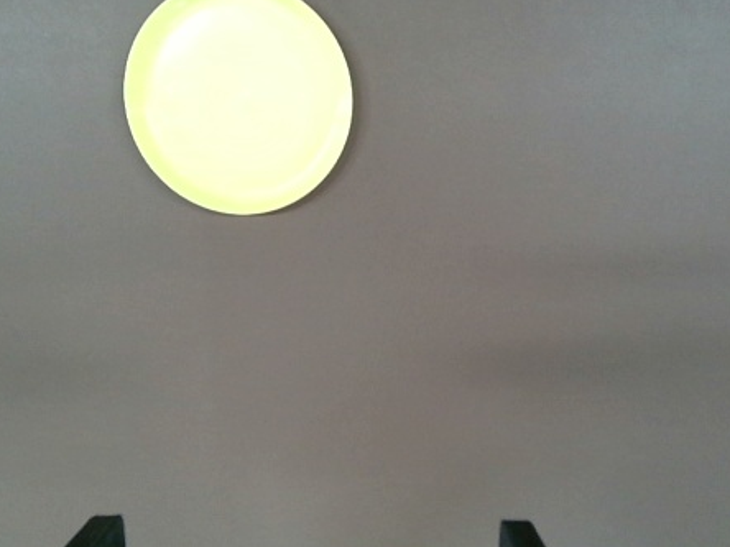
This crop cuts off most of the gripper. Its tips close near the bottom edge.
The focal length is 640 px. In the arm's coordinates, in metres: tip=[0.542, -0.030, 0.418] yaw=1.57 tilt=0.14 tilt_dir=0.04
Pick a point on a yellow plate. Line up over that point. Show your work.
Yellow plate: at (237, 87)
Spot straight below the gripper: (340, 250)
Error right in the picture ≈ -0.082 m
Error up in the picture ≈ 0.139 m
Picture right, in the arm's axes = (cos(yaw), sin(yaw)) = (cos(1.57), sin(1.57)) = (0.001, 1.000)
Picture up, in the arm's axes = (-sin(yaw), cos(yaw)) = (-1.000, 0.001)
Move = error right * picture right + error up * picture up = -0.082 * (0.001, 1.000) + 0.139 * (-1.000, 0.001) = (-0.139, -0.082) m
Goal = tip + move = (0.542, -0.030) + (-0.139, -0.082) = (0.403, -0.112) m
Length of the move = sqrt((-0.139)^2 + (-0.082)^2) = 0.161 m
Lined up to begin with (within 0.02 m)? 0.161 >= 0.02, so no
